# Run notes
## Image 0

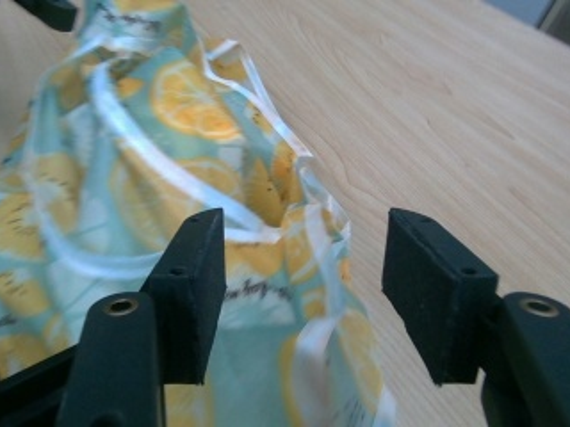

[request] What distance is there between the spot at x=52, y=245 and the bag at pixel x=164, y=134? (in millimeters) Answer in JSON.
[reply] {"answer_mm": 76}
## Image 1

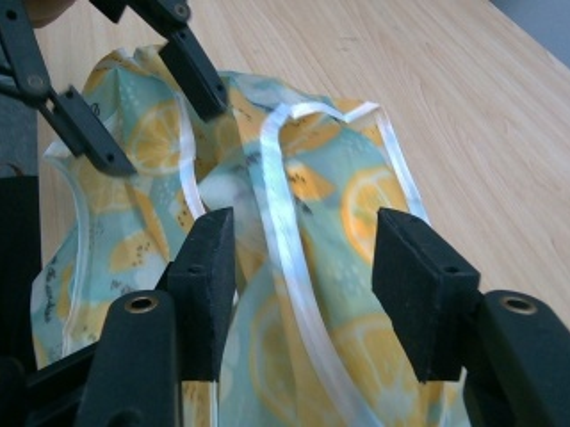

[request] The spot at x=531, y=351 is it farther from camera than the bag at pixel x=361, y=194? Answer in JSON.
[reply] {"answer": false}
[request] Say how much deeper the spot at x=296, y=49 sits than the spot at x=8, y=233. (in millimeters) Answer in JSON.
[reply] {"answer_mm": 113}
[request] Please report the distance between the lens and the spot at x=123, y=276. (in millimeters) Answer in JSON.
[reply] {"answer_mm": 167}
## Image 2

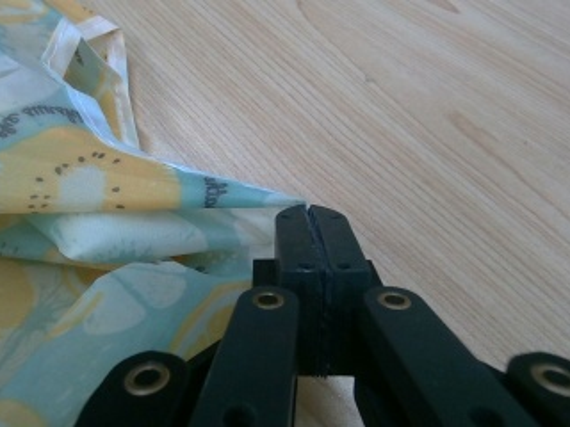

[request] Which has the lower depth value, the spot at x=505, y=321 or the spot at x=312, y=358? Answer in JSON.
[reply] {"answer": "spot at x=312, y=358"}
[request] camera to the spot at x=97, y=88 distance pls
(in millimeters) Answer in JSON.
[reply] {"answer_mm": 148}
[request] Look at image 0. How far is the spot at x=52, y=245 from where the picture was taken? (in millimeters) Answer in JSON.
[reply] {"answer_mm": 179}
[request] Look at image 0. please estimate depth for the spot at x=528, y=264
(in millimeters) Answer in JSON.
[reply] {"answer_mm": 266}
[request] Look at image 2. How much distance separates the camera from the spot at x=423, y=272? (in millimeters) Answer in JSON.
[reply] {"answer_mm": 126}
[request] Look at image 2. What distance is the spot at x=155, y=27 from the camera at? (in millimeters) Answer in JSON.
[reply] {"answer_mm": 172}
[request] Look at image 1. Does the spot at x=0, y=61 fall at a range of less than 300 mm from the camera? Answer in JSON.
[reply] {"answer": true}
